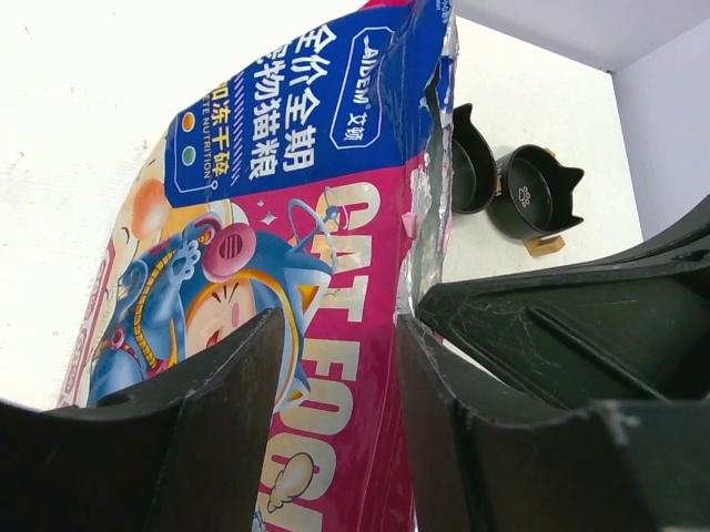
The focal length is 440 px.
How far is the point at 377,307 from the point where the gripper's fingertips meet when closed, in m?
0.020

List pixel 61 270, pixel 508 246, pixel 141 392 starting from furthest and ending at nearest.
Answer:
pixel 508 246 → pixel 61 270 → pixel 141 392

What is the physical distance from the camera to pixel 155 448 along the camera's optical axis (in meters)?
0.059

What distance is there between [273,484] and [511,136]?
2.096 ft

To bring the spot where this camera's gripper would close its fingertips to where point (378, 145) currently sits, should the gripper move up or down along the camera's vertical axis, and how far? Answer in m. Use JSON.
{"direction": "up", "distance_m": 0.069}

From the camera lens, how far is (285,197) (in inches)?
8.13

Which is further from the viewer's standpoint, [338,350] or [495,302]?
[338,350]

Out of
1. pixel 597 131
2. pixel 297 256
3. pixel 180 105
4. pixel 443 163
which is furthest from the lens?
pixel 597 131

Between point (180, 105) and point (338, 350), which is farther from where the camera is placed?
point (180, 105)

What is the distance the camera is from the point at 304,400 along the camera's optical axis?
16.4 centimetres

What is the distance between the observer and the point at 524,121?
0.681 metres

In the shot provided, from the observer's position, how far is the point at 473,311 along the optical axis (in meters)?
0.141

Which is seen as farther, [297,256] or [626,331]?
[297,256]

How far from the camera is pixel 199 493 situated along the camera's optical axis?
0.246ft

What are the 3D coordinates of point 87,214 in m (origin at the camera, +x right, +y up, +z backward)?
(-0.232, 0.049, -0.377)

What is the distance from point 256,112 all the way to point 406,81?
86 mm

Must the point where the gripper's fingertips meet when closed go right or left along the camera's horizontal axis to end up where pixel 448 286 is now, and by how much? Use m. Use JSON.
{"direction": "right", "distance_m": 0.037}

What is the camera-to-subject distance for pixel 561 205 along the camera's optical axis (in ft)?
2.044

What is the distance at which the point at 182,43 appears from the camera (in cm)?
44.5

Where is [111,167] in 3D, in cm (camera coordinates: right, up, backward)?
(-21.9, 9.4, -39.3)

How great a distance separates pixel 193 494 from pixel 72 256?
0.365 meters

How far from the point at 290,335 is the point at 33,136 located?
34.2cm

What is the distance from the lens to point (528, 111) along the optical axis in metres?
0.692

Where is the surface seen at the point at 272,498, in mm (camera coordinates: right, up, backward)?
(-29, -81, -154)

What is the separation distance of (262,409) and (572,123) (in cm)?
79.8

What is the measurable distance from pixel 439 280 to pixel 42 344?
0.344 metres

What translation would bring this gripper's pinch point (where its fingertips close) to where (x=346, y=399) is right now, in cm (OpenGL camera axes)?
(0.3, -2.9, -0.6)
